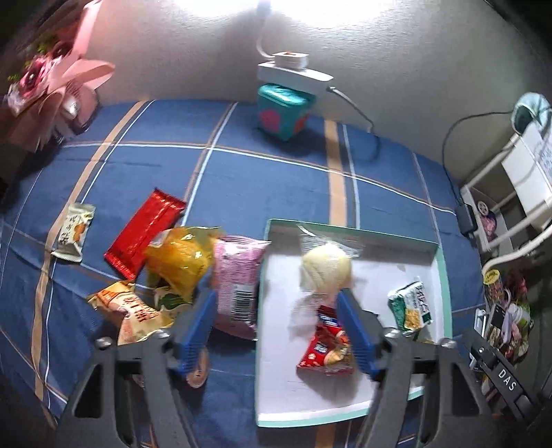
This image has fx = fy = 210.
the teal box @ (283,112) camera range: 0.285 m
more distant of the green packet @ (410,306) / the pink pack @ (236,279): the green packet
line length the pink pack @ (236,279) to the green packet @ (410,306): 0.219 m
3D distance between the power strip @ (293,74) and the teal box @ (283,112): 0.067 m
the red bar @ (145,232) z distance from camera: 0.227 m
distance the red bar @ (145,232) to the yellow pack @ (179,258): 0.108 m
